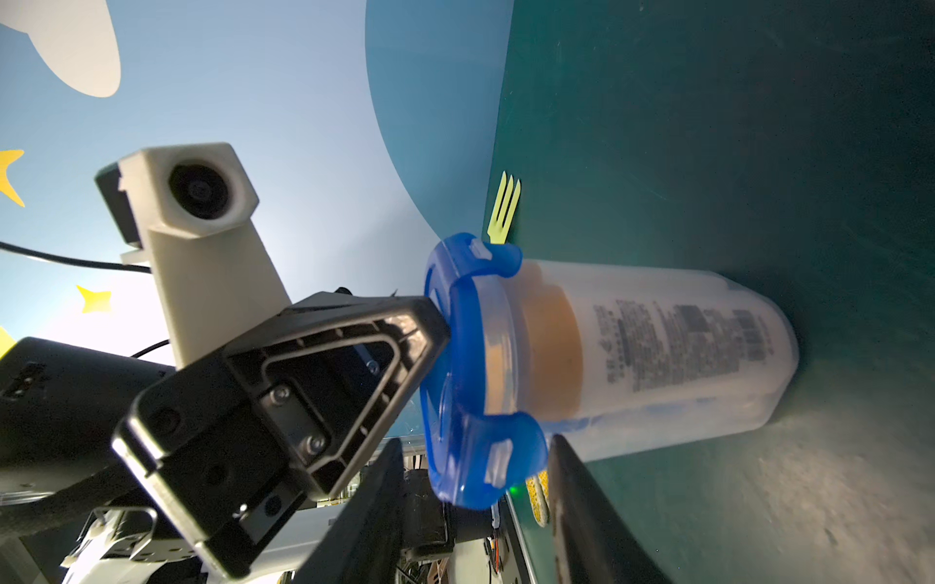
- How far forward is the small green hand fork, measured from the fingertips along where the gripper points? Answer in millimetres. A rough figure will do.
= 379
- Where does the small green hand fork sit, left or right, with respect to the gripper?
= right
